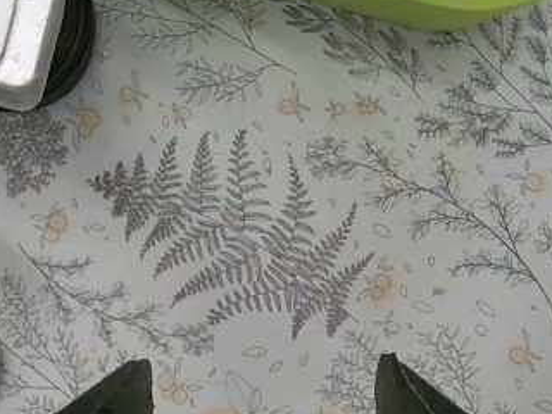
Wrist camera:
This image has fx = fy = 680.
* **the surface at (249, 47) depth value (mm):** 380
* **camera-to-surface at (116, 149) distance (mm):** 376
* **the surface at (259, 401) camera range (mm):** 346
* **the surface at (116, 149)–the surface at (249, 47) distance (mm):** 91
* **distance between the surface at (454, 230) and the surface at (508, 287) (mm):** 40
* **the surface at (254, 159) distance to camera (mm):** 369
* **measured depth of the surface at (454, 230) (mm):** 355
